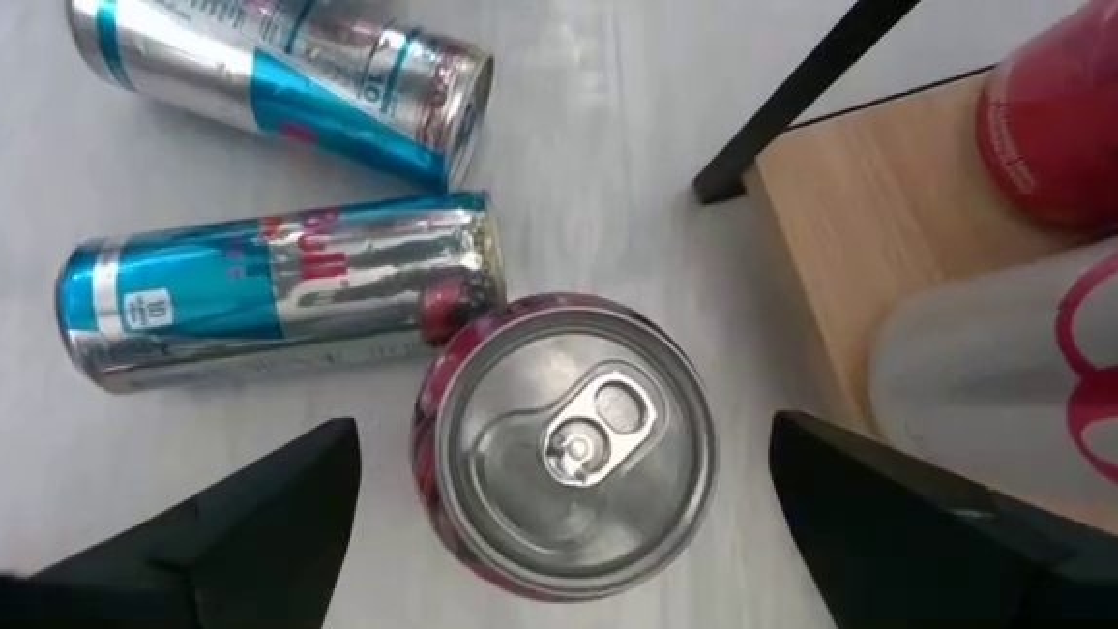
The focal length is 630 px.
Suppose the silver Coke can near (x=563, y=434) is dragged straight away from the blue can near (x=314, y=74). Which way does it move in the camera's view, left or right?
right
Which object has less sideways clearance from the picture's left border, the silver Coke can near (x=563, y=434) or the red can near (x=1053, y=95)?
the silver Coke can
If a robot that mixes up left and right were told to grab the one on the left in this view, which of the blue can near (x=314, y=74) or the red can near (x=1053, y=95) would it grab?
the red can
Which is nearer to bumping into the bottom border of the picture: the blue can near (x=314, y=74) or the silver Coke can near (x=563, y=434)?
the silver Coke can
